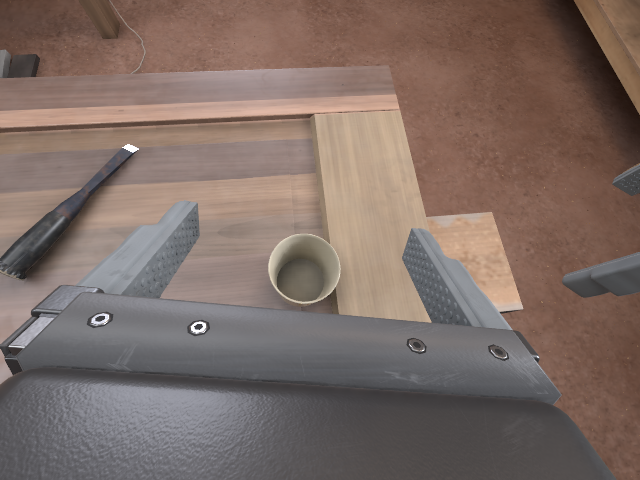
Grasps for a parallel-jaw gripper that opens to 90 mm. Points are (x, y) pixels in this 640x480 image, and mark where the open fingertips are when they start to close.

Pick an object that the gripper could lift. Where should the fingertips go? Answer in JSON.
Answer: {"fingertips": [[317, 274], [345, 274]]}

